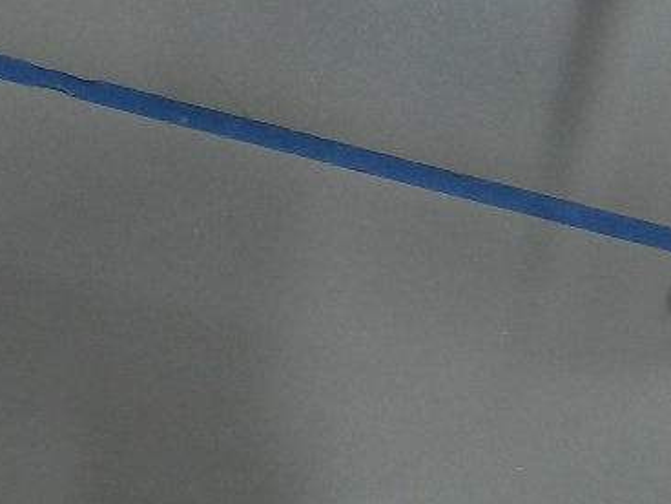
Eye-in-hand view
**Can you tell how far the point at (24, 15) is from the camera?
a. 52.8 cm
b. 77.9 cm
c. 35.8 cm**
c

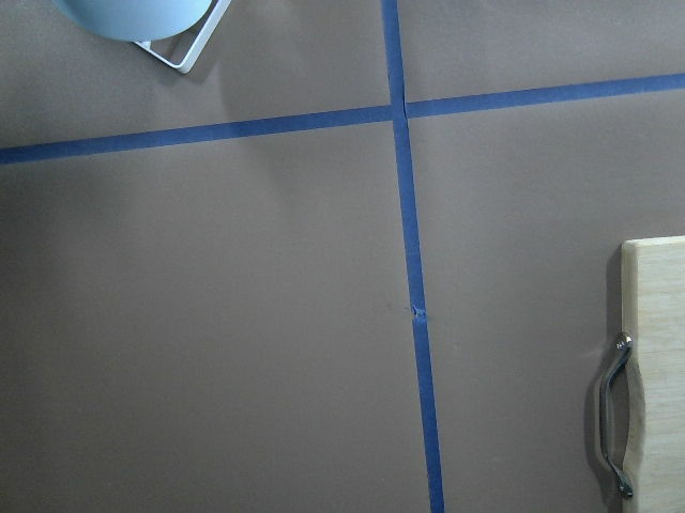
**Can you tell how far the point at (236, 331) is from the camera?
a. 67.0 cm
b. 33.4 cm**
b

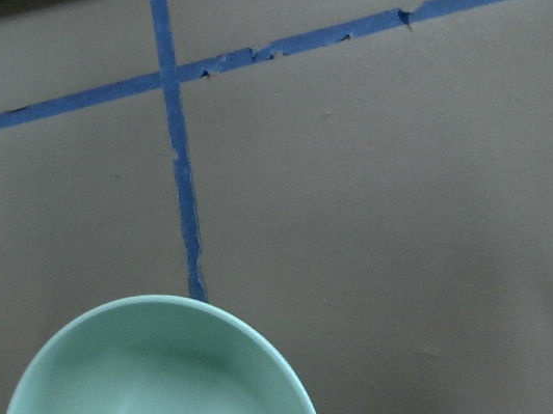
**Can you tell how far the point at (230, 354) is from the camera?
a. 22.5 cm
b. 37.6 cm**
a

